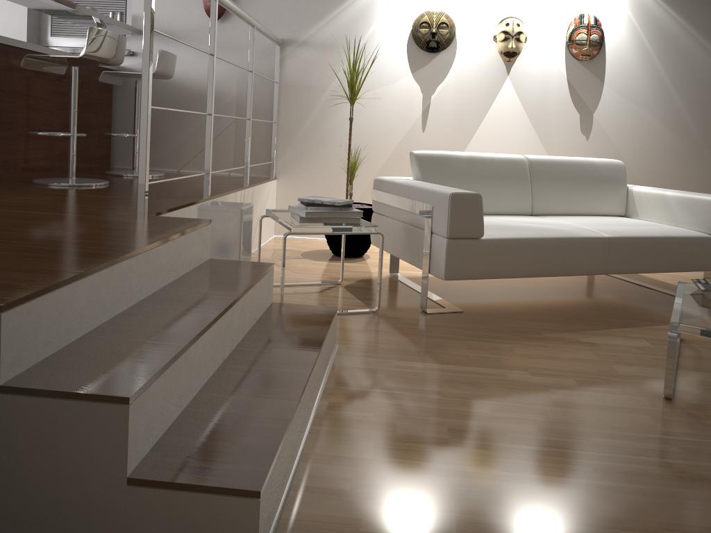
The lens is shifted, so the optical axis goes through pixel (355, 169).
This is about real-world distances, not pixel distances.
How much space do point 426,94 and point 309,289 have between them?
1.97 metres

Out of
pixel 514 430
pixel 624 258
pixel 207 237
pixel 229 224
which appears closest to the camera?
pixel 514 430

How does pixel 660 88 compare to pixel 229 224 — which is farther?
pixel 660 88

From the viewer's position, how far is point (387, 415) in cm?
175

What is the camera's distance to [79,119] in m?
4.18

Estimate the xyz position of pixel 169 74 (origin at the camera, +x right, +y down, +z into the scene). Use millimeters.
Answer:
(-1288, -654, 4200)

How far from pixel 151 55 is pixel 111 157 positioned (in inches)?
105

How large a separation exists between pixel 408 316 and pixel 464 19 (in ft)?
8.23

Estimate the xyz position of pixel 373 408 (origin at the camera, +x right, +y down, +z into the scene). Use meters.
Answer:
(0.05, 0.71, 1.79)

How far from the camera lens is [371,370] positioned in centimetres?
208

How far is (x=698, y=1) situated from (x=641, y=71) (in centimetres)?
62

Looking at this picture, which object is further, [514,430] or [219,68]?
[219,68]

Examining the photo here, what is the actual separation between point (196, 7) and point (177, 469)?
399 centimetres

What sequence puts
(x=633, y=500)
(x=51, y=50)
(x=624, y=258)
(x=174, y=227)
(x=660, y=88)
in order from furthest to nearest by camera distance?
1. (x=660, y=88)
2. (x=51, y=50)
3. (x=624, y=258)
4. (x=174, y=227)
5. (x=633, y=500)

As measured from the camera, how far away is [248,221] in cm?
260

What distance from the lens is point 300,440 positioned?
155 cm

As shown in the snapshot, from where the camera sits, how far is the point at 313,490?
1.36 meters

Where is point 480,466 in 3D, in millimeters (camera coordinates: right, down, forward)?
(309, 734, 1501)

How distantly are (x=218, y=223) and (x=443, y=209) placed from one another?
3.17 feet

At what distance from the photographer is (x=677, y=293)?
7.82ft

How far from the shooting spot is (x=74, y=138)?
3371 millimetres

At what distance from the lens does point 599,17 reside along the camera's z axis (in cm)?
436

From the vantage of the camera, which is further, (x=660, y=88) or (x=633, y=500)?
(x=660, y=88)
